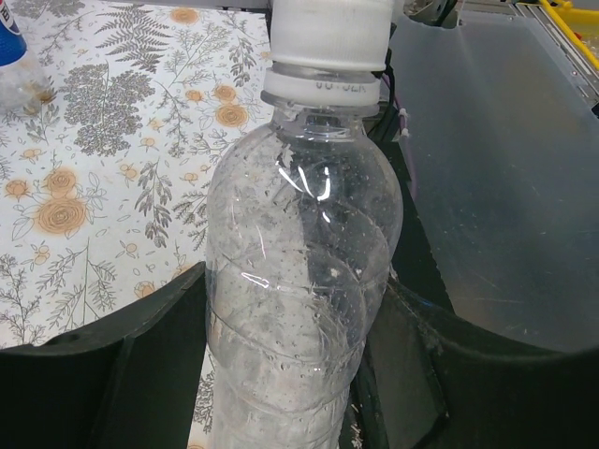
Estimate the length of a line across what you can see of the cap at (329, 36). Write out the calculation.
Physical size: about 2.8 cm
Endpoints: (271, 36), (388, 36)
Size in pixels = 388 - 271 = 117 px
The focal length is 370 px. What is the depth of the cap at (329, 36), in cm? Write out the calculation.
Distance = focal length * physical size / size in pixels = 370 * 2.8 / 117 = 8.9 cm
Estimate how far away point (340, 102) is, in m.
0.088
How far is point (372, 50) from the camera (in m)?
0.085
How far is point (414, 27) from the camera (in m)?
0.636
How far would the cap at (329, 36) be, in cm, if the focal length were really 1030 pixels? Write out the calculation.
Distance = focal length * physical size / size in pixels = 1030 * 2.8 / 117 = 24.6 cm
